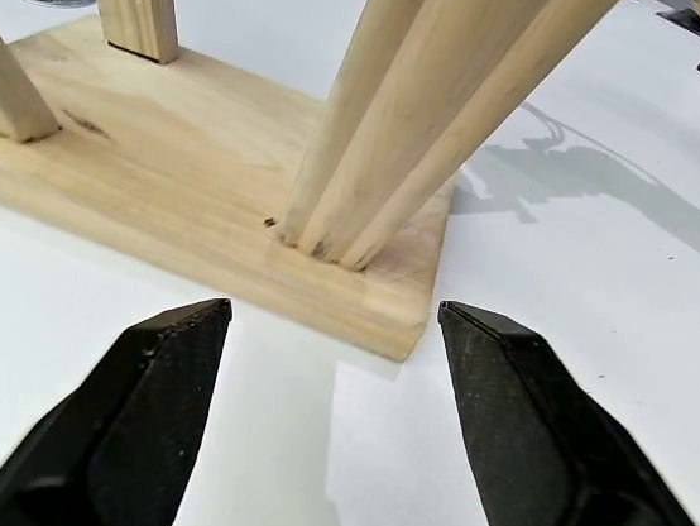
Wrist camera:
Q1. what is distance of pixel x=85, y=321 to the camera
In m, please. Format: JSON
A1. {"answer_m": 0.139}

Q2. Give me the range from the camera to pixel x=437, y=239. In m, please. Format: JSON
A2. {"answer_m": 0.176}

Q3. what is distance of pixel x=57, y=3 to the camera
In m, please. Format: JSON
A3. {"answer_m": 0.284}

Q4. Checking: how far is pixel x=437, y=239 from pixel x=393, y=71, in m? Format: JSON
A4. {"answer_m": 0.096}

Q5. Distance of pixel x=228, y=295 from camera < 0.21 m? Format: JSON
A5. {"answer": true}

Q6. the depth at pixel x=25, y=411, in m? Format: JSON
A6. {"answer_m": 0.116}

Q7. Compared with pixel x=109, y=65, is pixel x=393, y=71 closer to the camera? Format: JSON
A7. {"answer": true}

Q8. distance from pixel x=85, y=321 to pixel x=25, y=411, in m? Format: JSON
A8. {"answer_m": 0.034}

